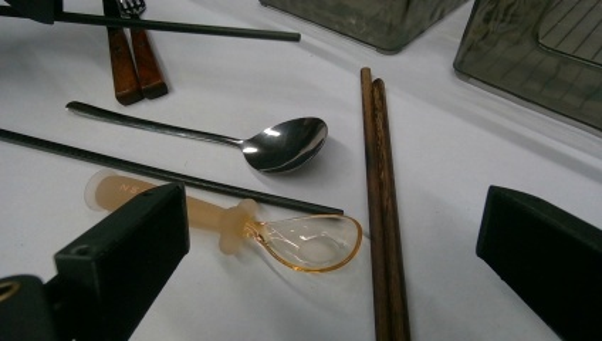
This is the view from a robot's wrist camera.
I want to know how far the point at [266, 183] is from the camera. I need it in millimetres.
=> Approximately 155 millimetres.
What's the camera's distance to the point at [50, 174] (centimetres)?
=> Depth: 17.5 centimetres.
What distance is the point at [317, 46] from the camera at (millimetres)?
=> Its depth is about 227 millimetres.
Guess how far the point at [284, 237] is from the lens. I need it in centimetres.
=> Around 13.5 centimetres.
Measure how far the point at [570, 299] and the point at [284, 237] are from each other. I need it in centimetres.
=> Straight line: 9.5 centimetres.
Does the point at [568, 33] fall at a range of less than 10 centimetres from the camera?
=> No.
